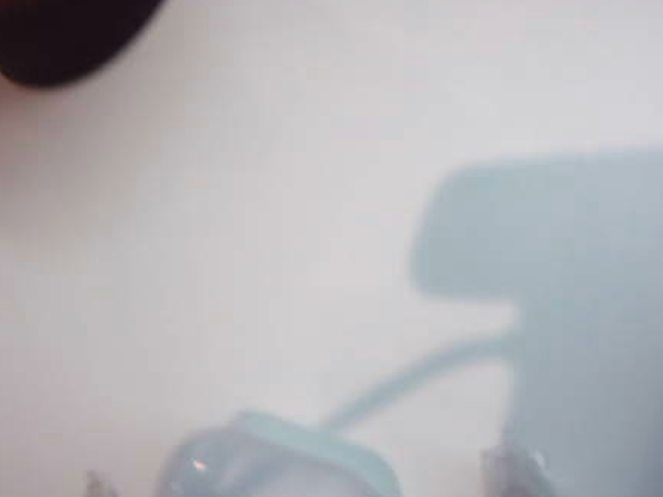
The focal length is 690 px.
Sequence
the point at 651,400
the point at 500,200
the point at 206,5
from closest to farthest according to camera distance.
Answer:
the point at 651,400
the point at 500,200
the point at 206,5

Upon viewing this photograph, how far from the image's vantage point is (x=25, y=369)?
0.608ft

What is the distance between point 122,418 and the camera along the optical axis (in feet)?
0.540

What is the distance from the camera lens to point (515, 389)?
0.394ft

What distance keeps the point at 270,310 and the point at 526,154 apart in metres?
0.063

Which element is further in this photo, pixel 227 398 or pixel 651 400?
pixel 227 398

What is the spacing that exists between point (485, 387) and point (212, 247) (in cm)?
7.3

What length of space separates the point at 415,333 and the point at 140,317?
0.237 ft

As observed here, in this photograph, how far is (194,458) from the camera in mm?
146

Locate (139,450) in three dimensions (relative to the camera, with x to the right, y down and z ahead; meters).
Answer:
(-0.043, 0.046, 0.160)

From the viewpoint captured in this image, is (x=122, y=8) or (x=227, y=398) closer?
(x=227, y=398)

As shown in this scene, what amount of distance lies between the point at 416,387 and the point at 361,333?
1.6cm

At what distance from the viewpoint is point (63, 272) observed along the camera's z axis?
18.7 cm

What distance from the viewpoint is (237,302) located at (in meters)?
0.156

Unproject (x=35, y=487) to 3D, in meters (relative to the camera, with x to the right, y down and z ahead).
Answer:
(-0.072, 0.058, 0.173)

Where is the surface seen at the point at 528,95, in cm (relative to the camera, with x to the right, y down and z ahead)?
(3.8, -3.0, 13.2)

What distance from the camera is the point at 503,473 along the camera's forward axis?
0.387ft

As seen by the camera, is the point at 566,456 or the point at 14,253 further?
the point at 14,253

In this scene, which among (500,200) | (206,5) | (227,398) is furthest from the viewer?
(206,5)

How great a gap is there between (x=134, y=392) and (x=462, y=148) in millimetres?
94

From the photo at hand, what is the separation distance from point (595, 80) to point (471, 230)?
0.036 meters

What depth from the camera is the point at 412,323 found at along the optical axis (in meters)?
0.133

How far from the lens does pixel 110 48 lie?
0.613 ft
